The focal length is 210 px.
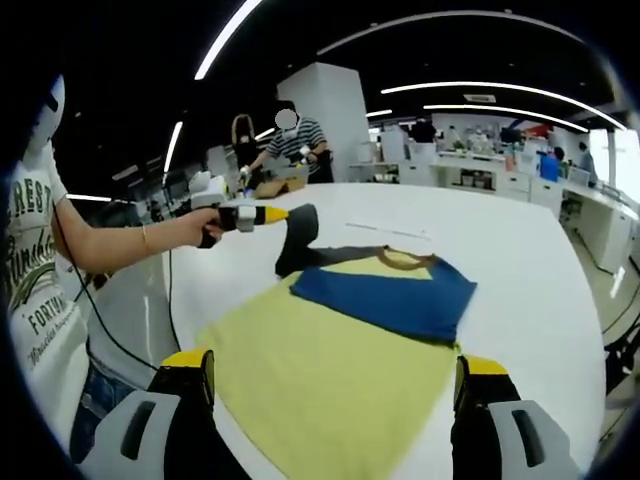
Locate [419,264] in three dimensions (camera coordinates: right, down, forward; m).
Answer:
(0.171, 0.017, 0.385)

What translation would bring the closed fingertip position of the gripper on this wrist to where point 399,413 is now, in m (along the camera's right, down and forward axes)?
(0.060, 0.108, 0.040)

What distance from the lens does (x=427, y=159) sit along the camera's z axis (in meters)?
2.120

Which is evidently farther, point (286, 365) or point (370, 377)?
point (286, 365)

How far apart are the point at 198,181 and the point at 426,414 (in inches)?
18.43

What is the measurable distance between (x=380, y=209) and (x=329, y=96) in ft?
9.847

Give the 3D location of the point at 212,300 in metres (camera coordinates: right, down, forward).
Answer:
(-0.262, 0.099, 0.412)

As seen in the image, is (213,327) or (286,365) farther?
(213,327)

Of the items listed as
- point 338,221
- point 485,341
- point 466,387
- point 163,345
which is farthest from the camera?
point 338,221

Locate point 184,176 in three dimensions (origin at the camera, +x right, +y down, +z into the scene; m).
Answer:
(-3.662, -1.991, 4.115)

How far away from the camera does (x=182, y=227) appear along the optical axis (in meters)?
0.284

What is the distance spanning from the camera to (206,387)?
0.224 ft

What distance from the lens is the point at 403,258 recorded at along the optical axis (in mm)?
412

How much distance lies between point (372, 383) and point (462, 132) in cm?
616.2

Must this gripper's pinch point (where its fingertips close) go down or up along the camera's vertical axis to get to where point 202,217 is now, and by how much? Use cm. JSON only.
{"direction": "up", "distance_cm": 12.0}

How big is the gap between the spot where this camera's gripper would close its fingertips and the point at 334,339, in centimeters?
16.1

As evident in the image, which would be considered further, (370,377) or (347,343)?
(347,343)

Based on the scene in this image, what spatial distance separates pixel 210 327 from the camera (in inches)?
13.21

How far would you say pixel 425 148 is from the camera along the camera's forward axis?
2096 millimetres

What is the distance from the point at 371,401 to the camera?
188mm

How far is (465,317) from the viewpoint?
9.92 inches

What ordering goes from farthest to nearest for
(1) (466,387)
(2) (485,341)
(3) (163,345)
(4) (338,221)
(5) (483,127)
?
1. (5) (483,127)
2. (4) (338,221)
3. (3) (163,345)
4. (2) (485,341)
5. (1) (466,387)

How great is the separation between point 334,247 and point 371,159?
2543 millimetres

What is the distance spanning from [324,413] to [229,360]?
0.548 ft

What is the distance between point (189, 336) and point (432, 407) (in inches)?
16.06

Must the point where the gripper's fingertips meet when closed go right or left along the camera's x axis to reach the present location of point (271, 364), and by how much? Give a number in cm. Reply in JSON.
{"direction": "left", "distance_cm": 9.2}

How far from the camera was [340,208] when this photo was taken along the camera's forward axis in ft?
2.742
